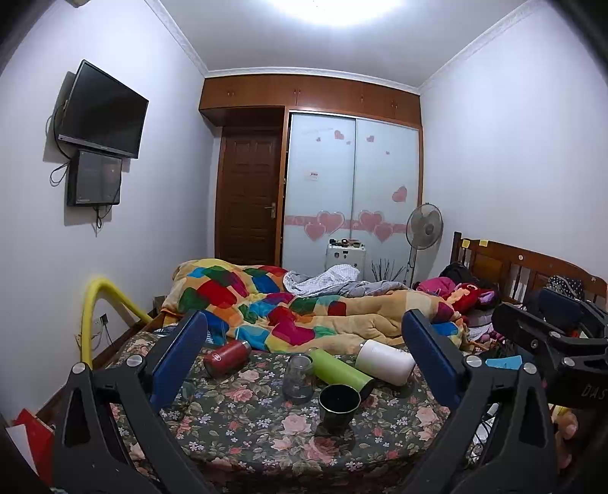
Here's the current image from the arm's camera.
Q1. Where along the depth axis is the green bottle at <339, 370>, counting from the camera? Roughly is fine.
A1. It's roughly 44 cm from the lens.

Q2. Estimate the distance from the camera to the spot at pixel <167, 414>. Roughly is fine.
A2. 35 cm from the camera.

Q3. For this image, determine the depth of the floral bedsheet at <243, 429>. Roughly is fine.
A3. Looks like 32 cm.

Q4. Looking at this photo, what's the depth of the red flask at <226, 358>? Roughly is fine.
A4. It's 47 cm away.

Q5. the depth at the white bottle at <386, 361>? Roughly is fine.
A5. Depth: 45 cm.

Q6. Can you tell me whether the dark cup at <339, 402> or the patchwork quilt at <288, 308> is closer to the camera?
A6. The closer one is the dark cup.

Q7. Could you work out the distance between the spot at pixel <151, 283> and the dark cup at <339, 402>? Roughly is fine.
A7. Close to 182 cm.

